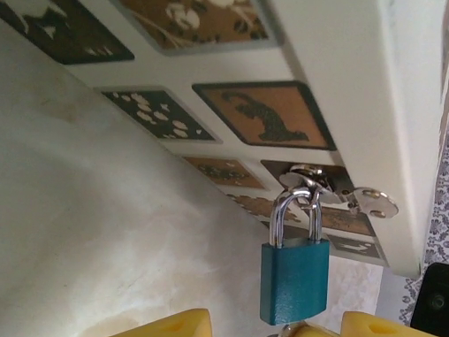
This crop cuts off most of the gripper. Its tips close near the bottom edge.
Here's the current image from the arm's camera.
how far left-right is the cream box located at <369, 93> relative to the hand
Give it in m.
Roughly 0.016 metres right.
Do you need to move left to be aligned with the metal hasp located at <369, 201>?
no
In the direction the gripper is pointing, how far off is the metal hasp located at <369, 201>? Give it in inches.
1.1 inches in the pointing direction.
